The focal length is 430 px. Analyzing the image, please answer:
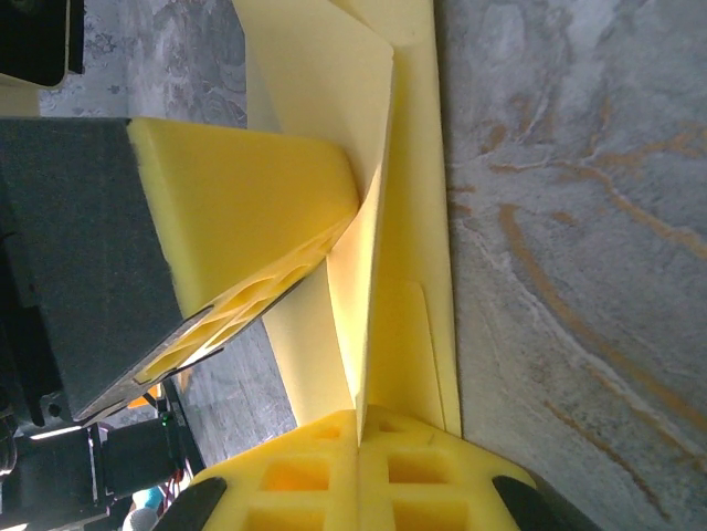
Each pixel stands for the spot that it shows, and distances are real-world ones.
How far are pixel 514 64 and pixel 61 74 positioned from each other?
12.7cm

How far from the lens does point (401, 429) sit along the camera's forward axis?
0.262ft

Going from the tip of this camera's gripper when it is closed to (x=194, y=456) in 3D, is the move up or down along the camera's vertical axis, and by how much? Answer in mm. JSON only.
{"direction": "down", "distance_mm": 132}

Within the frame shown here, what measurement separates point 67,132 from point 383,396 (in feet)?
0.26

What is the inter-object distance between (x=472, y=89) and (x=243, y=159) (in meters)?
0.04

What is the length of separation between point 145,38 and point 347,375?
38.4 centimetres

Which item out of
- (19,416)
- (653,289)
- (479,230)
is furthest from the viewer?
(19,416)

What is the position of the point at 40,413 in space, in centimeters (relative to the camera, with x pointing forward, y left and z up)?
(9.2, 6.7, -3.2)

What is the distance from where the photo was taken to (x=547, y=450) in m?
0.06

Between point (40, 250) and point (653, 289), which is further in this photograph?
point (40, 250)

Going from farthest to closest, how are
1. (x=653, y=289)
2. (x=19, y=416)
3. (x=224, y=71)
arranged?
(x=224, y=71) > (x=19, y=416) > (x=653, y=289)

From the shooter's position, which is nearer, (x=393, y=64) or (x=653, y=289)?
(x=653, y=289)

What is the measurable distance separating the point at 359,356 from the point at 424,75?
0.193ft

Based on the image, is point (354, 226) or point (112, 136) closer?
point (112, 136)

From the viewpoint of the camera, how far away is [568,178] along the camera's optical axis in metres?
0.06

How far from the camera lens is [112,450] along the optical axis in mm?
385

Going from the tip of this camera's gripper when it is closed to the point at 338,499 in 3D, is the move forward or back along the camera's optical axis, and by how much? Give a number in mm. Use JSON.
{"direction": "back", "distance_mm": 35}

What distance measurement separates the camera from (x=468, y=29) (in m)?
0.07

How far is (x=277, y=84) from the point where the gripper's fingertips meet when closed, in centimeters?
9.0

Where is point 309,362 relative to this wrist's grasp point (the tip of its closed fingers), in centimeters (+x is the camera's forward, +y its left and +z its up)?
(3.4, 1.4, 0.7)

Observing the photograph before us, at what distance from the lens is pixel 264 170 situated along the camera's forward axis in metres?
0.08

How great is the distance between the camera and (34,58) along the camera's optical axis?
11.6 cm

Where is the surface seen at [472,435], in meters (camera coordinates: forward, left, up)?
(0.077, -0.021, -0.030)

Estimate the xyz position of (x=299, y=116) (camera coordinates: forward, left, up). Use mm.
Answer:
(109, 14, 38)

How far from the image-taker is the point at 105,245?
0.07 m

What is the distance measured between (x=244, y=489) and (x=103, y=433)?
16.39 inches

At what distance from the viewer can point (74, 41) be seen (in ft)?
0.41
